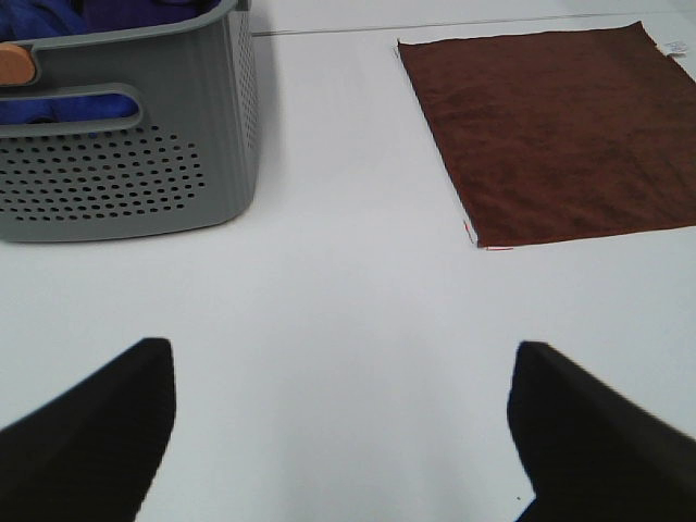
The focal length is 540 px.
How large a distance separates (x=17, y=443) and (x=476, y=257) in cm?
41.6

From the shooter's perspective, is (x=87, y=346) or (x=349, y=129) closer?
(x=87, y=346)

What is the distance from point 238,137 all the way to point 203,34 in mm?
101

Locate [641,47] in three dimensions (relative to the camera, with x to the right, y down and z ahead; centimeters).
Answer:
(37.0, -23.9, 68.1)

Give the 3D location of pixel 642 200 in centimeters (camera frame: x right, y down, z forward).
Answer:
(27.6, -3.4, 50.6)

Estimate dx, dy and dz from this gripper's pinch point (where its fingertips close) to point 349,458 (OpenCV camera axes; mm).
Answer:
(2, 112, 229)

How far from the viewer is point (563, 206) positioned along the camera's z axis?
1.638 ft

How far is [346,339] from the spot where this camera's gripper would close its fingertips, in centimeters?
28.9

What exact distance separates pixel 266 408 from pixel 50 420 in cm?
30.3

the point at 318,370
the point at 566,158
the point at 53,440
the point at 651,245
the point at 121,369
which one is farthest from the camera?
the point at 566,158

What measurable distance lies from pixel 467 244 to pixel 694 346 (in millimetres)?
185

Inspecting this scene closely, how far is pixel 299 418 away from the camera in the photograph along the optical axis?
36.7 cm

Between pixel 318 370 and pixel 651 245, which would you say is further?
pixel 651 245

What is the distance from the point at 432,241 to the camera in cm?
47.1

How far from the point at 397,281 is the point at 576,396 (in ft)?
1.146

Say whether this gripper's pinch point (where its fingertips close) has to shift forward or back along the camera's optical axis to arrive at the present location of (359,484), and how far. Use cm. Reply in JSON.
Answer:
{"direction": "forward", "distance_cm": 21.9}

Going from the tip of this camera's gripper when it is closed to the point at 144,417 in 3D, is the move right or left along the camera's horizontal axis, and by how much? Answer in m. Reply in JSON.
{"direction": "left", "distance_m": 0.038}

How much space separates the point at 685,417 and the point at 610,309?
0.297ft

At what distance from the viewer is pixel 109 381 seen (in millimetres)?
94

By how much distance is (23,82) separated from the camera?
0.319 meters

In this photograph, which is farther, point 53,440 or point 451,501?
point 451,501

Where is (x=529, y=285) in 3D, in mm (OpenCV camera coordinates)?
(150, 40, 442)

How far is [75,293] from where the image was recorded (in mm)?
430

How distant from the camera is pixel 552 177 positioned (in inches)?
20.58

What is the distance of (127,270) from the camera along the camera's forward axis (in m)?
0.445

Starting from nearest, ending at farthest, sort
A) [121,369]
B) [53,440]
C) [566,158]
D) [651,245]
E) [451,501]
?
[53,440]
[121,369]
[451,501]
[651,245]
[566,158]

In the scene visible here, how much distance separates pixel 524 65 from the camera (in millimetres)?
650
